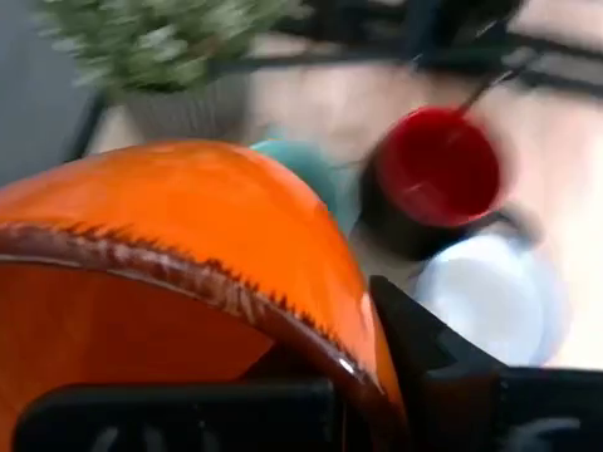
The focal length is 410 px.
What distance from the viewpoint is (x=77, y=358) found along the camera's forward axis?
115 millimetres

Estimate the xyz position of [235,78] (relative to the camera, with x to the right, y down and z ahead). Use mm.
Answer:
(-51, -116, 322)

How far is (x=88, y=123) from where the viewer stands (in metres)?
0.426

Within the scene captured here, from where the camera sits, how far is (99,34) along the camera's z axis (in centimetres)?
26.6

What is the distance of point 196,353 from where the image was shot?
0.409ft

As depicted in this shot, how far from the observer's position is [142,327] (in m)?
0.123

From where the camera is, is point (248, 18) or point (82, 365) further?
point (248, 18)

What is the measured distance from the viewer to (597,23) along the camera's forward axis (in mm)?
539

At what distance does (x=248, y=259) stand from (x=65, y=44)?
294mm

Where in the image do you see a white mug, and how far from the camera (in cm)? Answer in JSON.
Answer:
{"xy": [490, 295], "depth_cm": 24.6}

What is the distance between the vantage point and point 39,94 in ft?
1.442

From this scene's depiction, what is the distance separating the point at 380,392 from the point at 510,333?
213mm

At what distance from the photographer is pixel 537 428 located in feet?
0.118

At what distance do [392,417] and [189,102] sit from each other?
0.989 feet

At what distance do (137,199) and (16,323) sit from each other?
6.5cm

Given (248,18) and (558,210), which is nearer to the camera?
(248,18)

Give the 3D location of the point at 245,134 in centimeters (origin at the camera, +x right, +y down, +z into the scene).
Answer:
(-5.8, -9.5, 42.9)

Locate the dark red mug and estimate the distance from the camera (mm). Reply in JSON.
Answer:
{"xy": [440, 170], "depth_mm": 305}

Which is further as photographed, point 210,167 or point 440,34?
point 440,34
